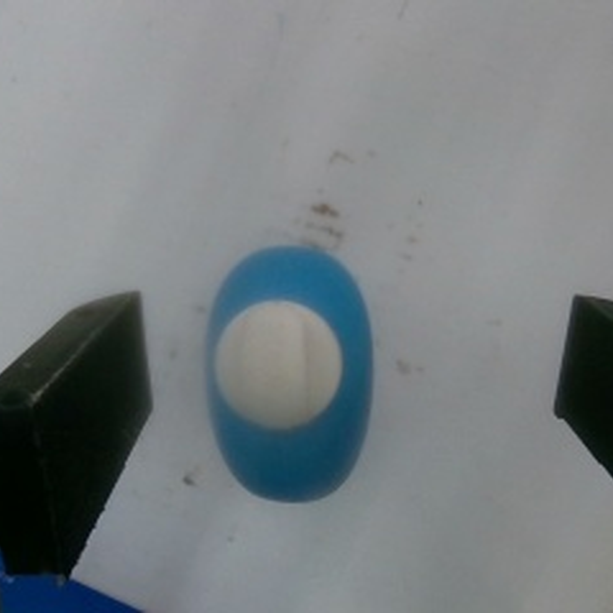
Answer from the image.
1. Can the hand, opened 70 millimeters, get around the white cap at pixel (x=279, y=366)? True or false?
True.
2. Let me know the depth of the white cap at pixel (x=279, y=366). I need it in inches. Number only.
5.3
